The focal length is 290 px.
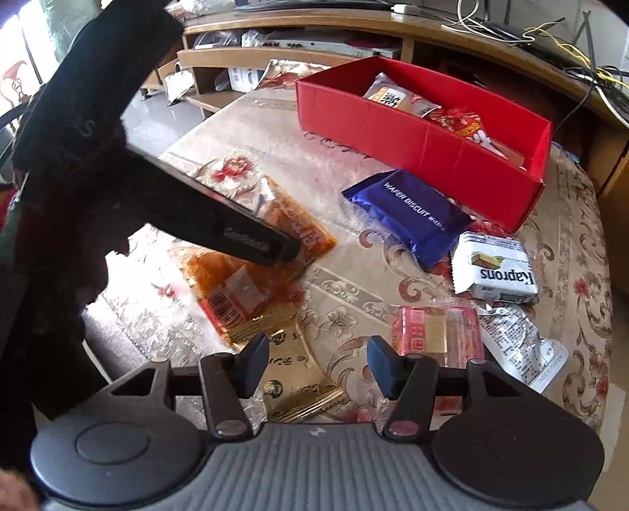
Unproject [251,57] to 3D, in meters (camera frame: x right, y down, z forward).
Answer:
(-0.149, -0.485, 0.515)

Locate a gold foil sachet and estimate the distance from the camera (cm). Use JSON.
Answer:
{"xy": [299, 385], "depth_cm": 18.1}

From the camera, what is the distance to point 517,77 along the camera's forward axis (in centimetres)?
35.2

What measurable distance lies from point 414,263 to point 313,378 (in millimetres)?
121

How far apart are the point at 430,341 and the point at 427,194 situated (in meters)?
0.146

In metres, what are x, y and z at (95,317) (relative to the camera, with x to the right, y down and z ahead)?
(-0.208, 0.041, 0.213)

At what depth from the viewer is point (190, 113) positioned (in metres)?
1.073

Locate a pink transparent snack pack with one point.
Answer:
(436, 330)

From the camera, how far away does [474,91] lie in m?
0.301

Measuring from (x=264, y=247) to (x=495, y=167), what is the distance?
207 mm

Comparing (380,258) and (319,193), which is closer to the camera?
(380,258)

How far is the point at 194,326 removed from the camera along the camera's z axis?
0.207 metres

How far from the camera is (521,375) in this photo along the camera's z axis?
157mm

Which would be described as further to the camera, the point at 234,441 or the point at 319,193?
the point at 319,193

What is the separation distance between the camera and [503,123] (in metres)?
0.302

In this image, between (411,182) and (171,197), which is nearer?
(171,197)

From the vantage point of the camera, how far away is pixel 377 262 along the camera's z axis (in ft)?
0.757

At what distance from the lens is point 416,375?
8.0 cm

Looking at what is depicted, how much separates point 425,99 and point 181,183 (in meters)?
0.409
